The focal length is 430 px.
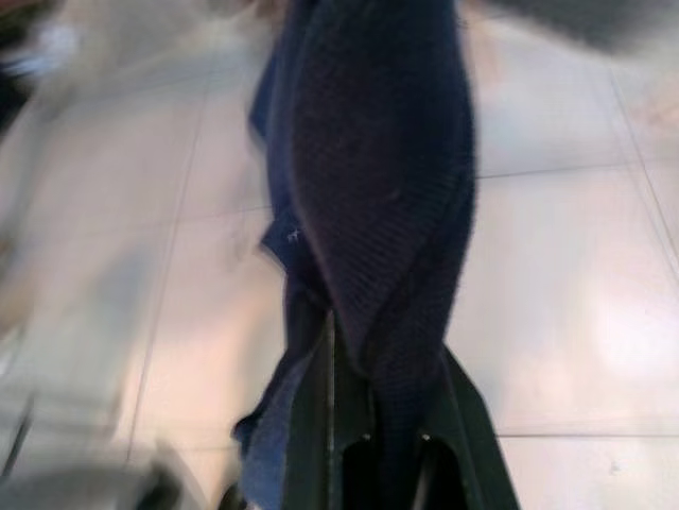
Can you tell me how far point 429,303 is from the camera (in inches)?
2.55

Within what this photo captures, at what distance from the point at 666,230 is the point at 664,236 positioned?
0.014 m

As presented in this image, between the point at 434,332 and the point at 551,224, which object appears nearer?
the point at 434,332

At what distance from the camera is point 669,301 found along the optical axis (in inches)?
30.52

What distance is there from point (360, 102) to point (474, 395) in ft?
0.165

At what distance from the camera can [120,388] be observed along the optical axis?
0.889 meters

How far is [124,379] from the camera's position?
2.938 feet

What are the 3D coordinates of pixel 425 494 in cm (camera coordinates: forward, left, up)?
(6.6, -1.4, -3.8)

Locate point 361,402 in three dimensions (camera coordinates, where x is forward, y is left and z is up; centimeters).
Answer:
(6.6, -0.4, -2.4)

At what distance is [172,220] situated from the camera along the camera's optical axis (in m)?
1.075

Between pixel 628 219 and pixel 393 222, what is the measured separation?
96.5cm

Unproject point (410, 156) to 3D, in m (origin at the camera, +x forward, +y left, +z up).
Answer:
(0.060, -0.010, 0.013)

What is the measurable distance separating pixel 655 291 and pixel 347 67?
36.82 inches

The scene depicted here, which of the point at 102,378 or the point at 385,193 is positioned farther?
the point at 102,378

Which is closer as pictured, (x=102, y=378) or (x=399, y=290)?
(x=399, y=290)

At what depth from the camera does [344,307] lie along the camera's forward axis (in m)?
0.068

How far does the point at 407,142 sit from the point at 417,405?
40 mm

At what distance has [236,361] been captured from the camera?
0.863 meters

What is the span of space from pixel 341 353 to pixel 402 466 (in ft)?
0.065

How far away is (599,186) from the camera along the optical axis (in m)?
0.877

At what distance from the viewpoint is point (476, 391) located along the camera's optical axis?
0.072 meters
